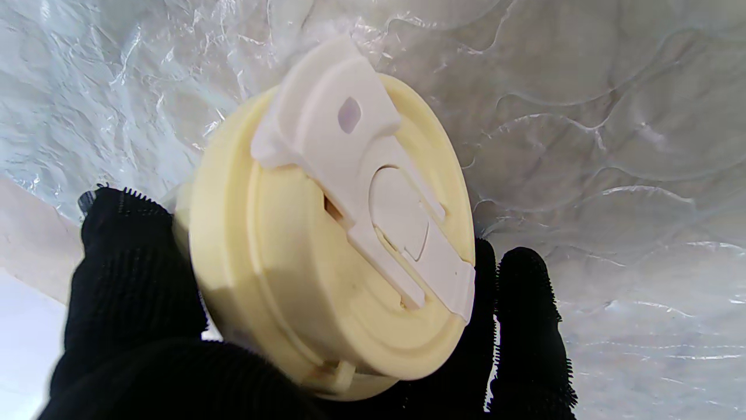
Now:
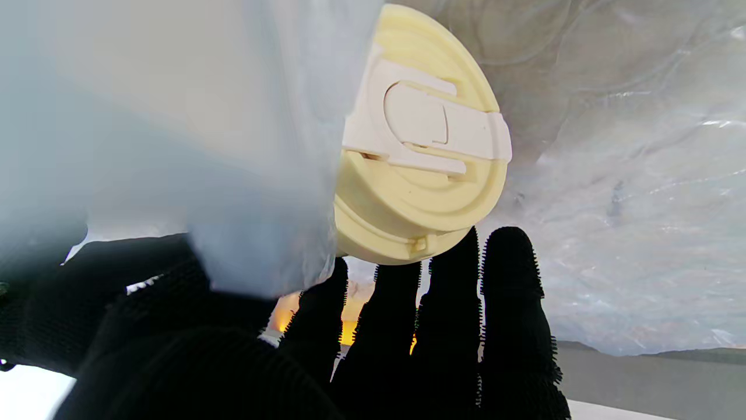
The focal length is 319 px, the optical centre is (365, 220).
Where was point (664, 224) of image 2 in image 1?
[726, 382]
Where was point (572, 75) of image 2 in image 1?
[676, 234]
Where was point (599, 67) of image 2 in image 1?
[708, 231]
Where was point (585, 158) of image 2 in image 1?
[661, 310]
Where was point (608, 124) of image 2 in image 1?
[699, 283]
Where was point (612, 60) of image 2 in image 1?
[725, 227]
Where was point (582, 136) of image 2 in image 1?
[665, 290]
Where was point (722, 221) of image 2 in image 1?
out of view
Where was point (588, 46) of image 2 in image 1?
[703, 210]
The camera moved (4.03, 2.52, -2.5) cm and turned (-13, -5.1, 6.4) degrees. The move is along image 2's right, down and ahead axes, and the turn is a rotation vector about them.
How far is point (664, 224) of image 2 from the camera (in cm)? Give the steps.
In image 1: (726, 382)
Lens distortion: too large to triangulate
Depth by eye: about 19.2 cm
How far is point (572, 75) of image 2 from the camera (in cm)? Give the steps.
In image 1: (676, 234)
Lens distortion: small
With the camera's turn undone = (676, 234) rotated by (13, 5.1, -6.4) degrees = (743, 117)
Disparity in x = 743 - 572 = 171 px
Pixels from centre = 743 - 365 = 378 px
Depth = (focal length * move right - pixels from centre * move ahead) / disparity = (319 * 4.03 - 378 * (-2.5)) / 171 = (1285.57 - (-945)) / 171 = 2230.57 / 171 = 13.0 cm
